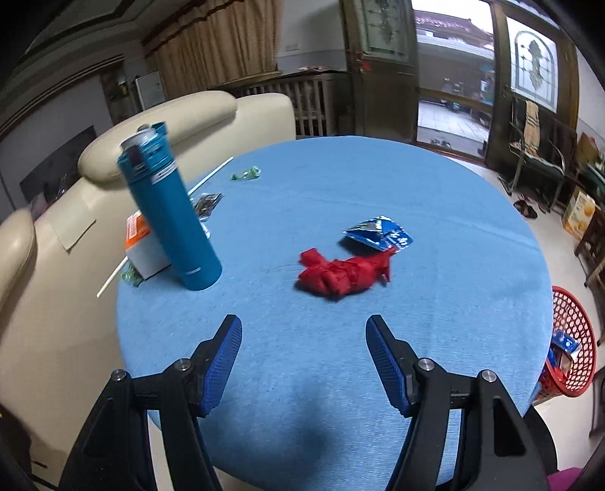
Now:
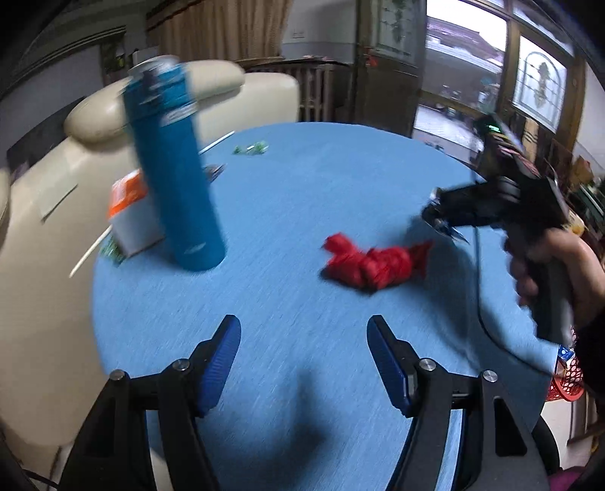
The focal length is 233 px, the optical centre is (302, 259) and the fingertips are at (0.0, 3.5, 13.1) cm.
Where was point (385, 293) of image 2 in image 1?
[350, 299]
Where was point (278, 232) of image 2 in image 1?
[263, 252]
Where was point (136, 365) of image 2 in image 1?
[152, 368]
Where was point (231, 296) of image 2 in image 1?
[225, 307]
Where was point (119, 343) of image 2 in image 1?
[138, 350]
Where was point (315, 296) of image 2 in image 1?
[289, 304]
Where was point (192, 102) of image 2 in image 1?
[174, 159]
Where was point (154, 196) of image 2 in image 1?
[156, 234]
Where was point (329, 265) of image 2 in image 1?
[299, 277]
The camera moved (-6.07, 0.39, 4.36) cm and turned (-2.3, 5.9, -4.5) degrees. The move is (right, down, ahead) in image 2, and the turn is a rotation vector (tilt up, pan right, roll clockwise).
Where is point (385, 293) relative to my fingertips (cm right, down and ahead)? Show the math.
Match in image 1: (350, 299)
Lens distortion: small
Corrected for the turn = (350, 299) rotated by (2.3, -5.9, 4.5) degrees = (322, 292)
Disparity in x = 322 − 385 = -63 px
Pixels from centre = 322 − 302 = 20 px
Depth = (focal length × move right − pixels from centre × move ahead) ÷ disparity = (233 × (-6.07) − 20 × 4.36) ÷ (-63) = (-1414.31 − 87.2) ÷ (-63) = -1501.51 ÷ (-63) = 23.8 cm
Right of the camera ≈ 9.0 cm
Down from the camera ≈ 3.7 cm
Offset = (right, down, depth) − fingertips = (9.0, 3.7, 23.8) − (0.0, 3.5, 13.1) = (9.0, 0.2, 10.7) cm
Would closing now pinch that exact spot? no
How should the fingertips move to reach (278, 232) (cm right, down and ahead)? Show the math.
Match in image 1: (263, 252)
Lens distortion: small
Corrected for the turn = (263, 252) rotated by (2.3, -5.9, 4.5) degrees = (239, 238)
Disparity in x = 239 − 278 = -39 px
Pixels from centre = 239 − 302 = -63 px
Depth = (focal length × move right − pixels from centre × move ahead) ÷ disparity = (233 × (-6.07) − (-63) × 4.36) ÷ (-39) = (-1414.31 − (-274.68)) ÷ (-39) = -1139.63 ÷ (-39) = 29.2 cm
Right of the camera = (x − centre x) × depth ÷ focal length = (278 − 302) × 29.2 ÷ 233 = -3.0 cm
Down from the camera = (y − centre y) × depth ÷ focal length = (232 − 259) × 29.2 ÷ 233 = -3.4 cm
Offset = (right, down, depth) − fingertips = (-3.0, -3.4, 29.2) − (0.0, 3.5, 13.1) = (-3.0, -6.9, 16.1) cm
Would closing now pinch that exact spot? no
